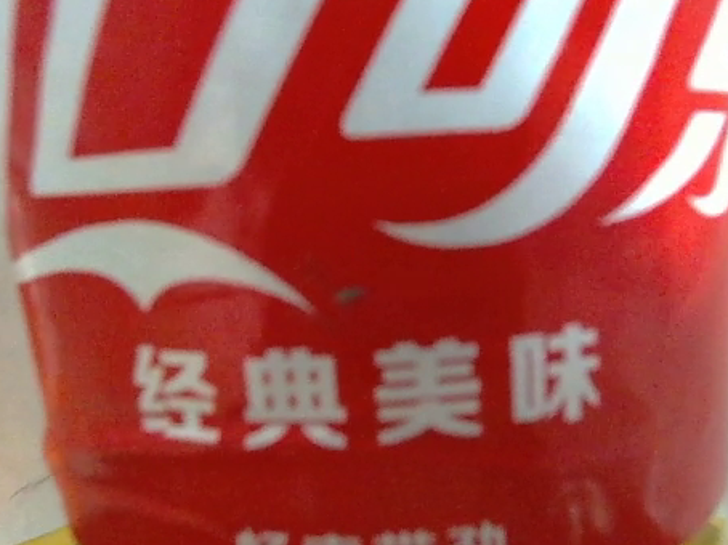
Which lies at the greater depth: the spot at pixel x=18, y=380 or the red-labelled bottle @ x=371, y=239?
A) the spot at pixel x=18, y=380
B) the red-labelled bottle @ x=371, y=239
-> A
Work out how far the spot at pixel x=443, y=322 is from the camera's viewpoint.
A) 3.2 cm
B) 5.6 cm
C) 1.9 cm
D) 9.5 cm
-> B
How far from the camera would you say the spot at pixel x=289, y=98 is?
A) 5.5 cm
B) 8.9 cm
-> A
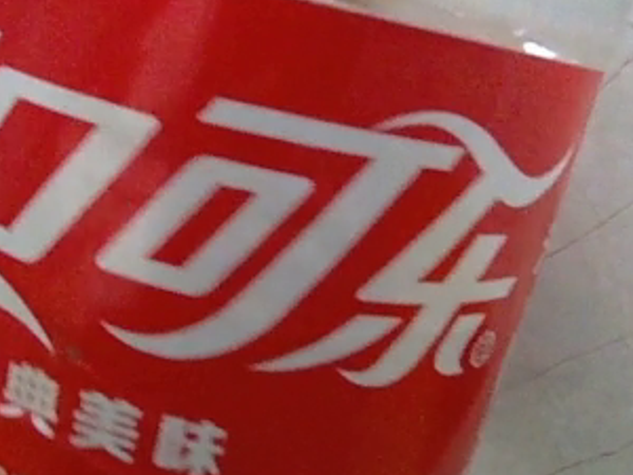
Which lies at the greater depth: the spot at pixel x=629, y=7 or the spot at pixel x=237, y=43?
A) the spot at pixel x=629, y=7
B) the spot at pixel x=237, y=43
-> A
Work out how far the spot at pixel x=68, y=425 is from the camera's viewpoint.
A) 6.6 cm
B) 4.2 cm
-> A
How far from the camera would you say the spot at pixel x=146, y=450 is?
A) 10.5 cm
B) 6.7 cm
-> B
